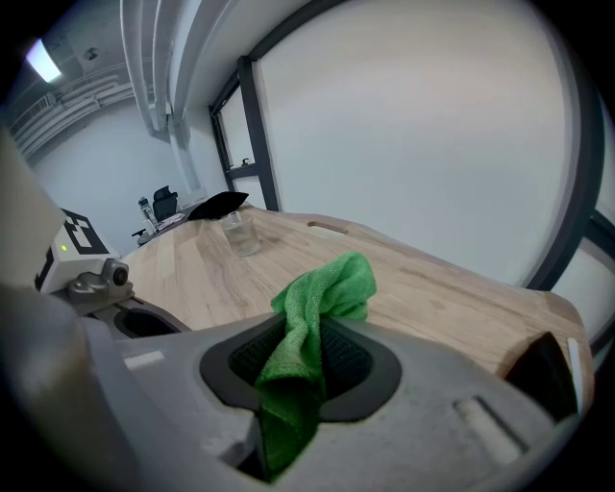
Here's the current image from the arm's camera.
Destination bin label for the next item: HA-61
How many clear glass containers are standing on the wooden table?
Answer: There is one clear container on the table.
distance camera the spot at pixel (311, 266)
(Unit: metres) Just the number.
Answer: 0.256
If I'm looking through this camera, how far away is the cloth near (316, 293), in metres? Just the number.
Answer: 0.100
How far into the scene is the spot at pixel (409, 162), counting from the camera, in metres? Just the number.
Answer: 0.446
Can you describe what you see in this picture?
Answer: A gripper holds a green cloth above a light wooden table with a clear container and dark objects on it, in a room with white walls and dark frames.
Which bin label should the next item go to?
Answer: HA-61
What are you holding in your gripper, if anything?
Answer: A green cloth.
